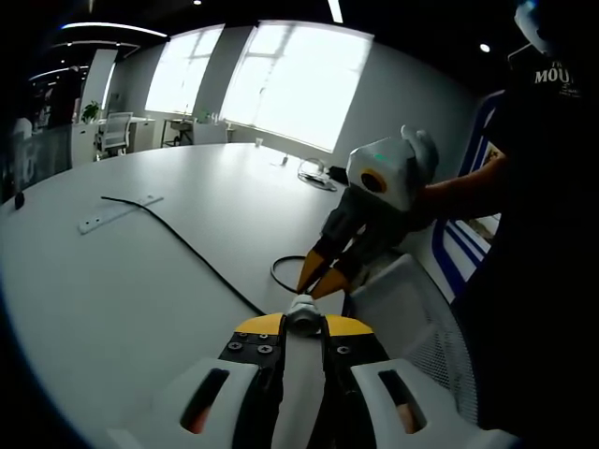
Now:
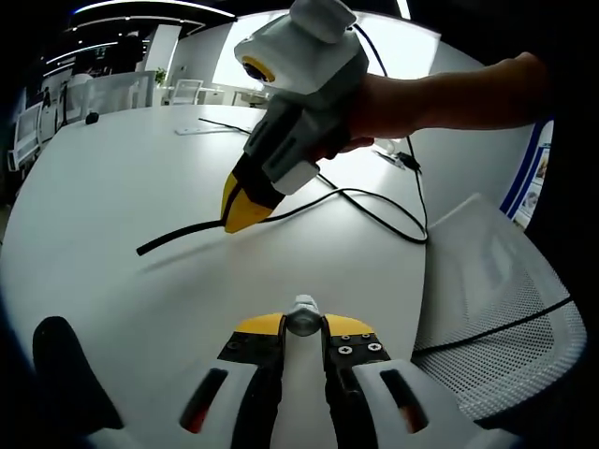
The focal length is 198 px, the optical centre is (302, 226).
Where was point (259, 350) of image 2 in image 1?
on the gripper
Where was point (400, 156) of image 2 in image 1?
[331, 173]
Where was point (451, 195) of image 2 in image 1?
hidden
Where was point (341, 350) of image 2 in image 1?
on the gripper
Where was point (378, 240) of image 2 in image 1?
hidden
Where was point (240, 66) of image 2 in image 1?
[170, 91]
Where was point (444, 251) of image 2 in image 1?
hidden
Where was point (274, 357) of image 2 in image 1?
on the gripper
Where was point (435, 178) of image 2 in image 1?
hidden
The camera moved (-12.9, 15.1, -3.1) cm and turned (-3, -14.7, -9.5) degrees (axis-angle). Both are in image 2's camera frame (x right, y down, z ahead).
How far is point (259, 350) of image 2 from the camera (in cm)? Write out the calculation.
Match in image 1: it moves with the camera, so can't triangulate
Estimated depth ≈ 6.8 cm
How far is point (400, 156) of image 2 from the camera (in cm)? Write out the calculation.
Match in image 1: (331, 173)
Lens distortion: too large to triangulate
Estimated depth ≈ 145.6 cm
